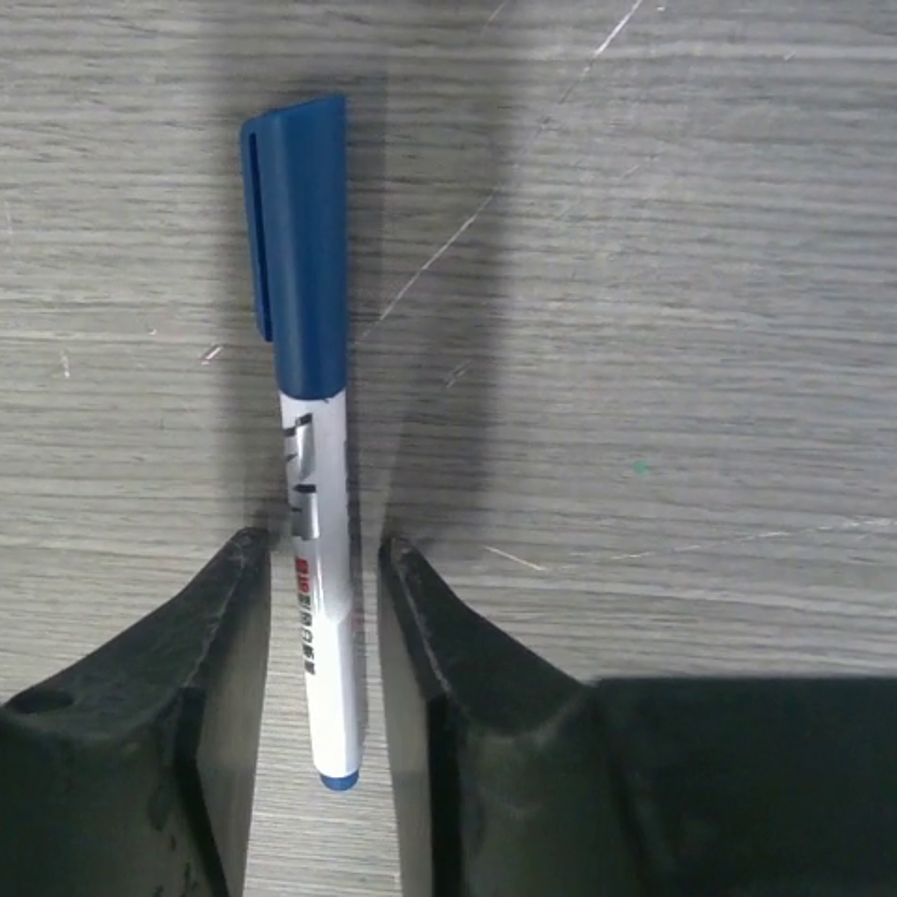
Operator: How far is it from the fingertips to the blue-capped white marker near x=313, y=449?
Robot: around 3.1 cm
